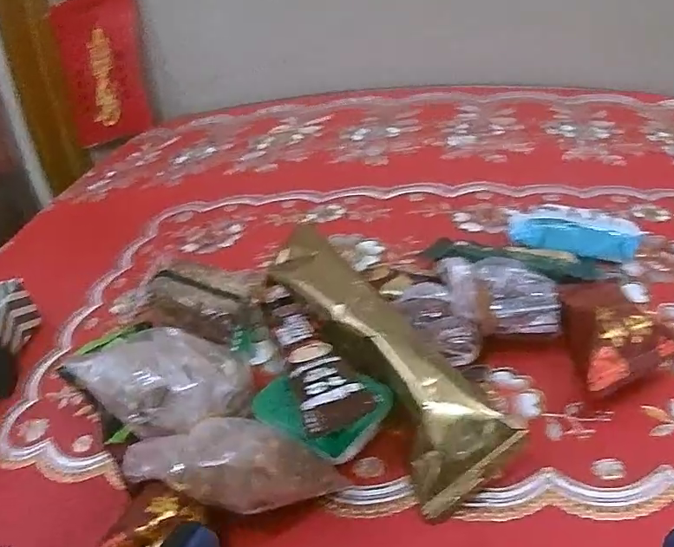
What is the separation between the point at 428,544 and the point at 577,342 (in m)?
0.12

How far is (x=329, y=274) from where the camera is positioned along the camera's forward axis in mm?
258

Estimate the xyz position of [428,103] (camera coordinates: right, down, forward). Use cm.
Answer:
(9.9, -20.1, 59.9)

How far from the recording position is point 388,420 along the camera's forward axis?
222 mm

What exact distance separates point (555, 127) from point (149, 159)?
1.521 feet

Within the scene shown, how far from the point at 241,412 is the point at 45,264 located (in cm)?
33.2

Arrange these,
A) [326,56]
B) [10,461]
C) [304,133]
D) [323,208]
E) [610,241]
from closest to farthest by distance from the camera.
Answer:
[10,461], [610,241], [323,208], [304,133], [326,56]

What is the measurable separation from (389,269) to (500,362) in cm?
9.2

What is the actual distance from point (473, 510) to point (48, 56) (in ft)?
2.96

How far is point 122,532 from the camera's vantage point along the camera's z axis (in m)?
0.16

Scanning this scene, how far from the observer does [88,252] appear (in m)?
0.44

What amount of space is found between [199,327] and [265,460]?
0.383 feet

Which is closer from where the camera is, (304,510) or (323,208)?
(304,510)

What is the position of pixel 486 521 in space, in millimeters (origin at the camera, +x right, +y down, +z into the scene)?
(53, 91, 175)

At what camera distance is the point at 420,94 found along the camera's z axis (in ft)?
2.09

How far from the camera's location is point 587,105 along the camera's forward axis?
0.55m

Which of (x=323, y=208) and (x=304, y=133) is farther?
(x=304, y=133)

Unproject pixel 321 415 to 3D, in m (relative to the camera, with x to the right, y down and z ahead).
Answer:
(-0.006, 0.048, 0.178)

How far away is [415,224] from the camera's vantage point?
36.3 cm

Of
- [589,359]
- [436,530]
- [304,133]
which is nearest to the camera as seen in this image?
[436,530]

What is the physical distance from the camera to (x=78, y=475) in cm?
23.1

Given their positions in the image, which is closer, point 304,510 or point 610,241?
point 304,510

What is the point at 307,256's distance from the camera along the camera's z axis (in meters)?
0.28
